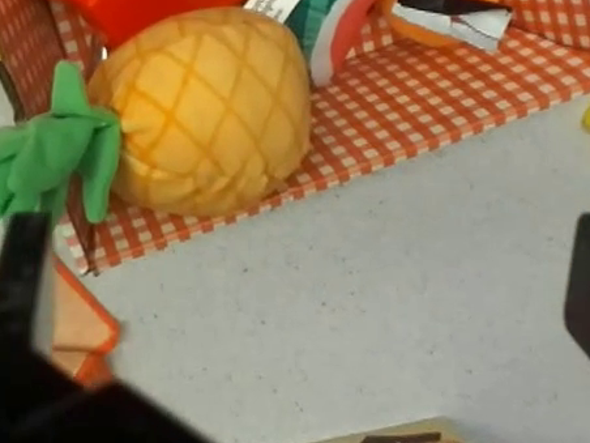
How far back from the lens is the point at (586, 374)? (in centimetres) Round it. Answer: Depth: 62cm.
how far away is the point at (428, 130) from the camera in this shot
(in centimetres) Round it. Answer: The camera is 44cm from the point at (428, 130).
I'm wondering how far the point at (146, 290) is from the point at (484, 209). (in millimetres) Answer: About 194mm apart.
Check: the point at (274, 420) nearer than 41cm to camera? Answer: nope
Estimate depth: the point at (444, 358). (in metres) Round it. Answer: 0.59m from the camera.
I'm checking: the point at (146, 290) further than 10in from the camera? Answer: yep
